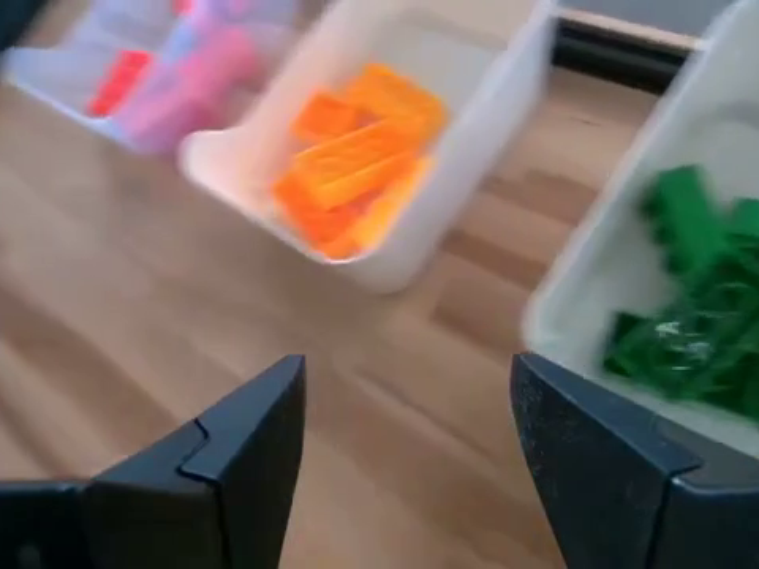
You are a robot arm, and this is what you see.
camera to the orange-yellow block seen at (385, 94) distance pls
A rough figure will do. Around 33 centimeters.
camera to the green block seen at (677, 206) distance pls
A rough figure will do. Around 25 centimeters.
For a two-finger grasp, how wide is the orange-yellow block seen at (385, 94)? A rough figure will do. Around 3 centimeters.
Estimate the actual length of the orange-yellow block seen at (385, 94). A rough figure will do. Around 7 centimeters.
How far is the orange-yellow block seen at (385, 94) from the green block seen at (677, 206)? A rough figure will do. Around 18 centimeters.
